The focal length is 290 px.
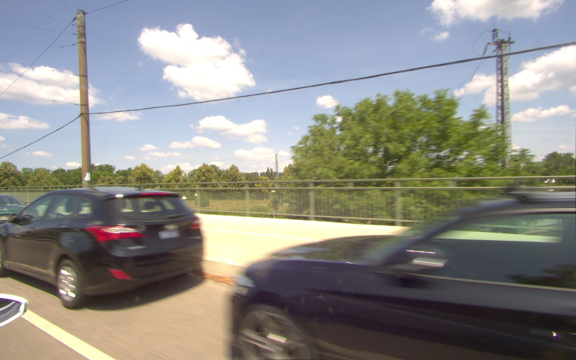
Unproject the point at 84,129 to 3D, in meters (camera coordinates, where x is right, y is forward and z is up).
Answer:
(-12.39, 17.86, 3.28)

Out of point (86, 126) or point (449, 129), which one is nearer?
point (449, 129)

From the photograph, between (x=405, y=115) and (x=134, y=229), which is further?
(x=405, y=115)

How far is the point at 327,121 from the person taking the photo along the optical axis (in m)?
14.0

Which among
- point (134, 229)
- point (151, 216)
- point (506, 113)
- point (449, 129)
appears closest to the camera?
point (134, 229)

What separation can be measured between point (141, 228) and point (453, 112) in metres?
11.7

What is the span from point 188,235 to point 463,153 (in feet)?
35.7

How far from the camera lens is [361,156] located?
33.1 ft

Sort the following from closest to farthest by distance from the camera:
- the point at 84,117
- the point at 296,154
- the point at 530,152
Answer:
1. the point at 296,154
2. the point at 530,152
3. the point at 84,117

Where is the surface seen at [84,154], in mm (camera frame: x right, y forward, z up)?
(-12392, 17895, 1792)

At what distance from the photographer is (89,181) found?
18060 mm

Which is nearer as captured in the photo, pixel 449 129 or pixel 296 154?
pixel 296 154

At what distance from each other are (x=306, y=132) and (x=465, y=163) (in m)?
7.24

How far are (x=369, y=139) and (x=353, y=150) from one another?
3.91ft

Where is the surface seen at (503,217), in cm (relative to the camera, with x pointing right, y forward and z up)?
(118, 162, -17)

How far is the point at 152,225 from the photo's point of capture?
12.5ft

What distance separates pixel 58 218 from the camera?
4.22m

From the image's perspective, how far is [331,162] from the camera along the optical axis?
11358 mm

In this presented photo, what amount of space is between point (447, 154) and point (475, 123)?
2.44 meters

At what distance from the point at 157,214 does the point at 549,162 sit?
1492 cm

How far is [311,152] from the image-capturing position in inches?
449

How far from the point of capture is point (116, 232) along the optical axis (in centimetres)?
354

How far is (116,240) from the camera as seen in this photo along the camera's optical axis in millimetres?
3517
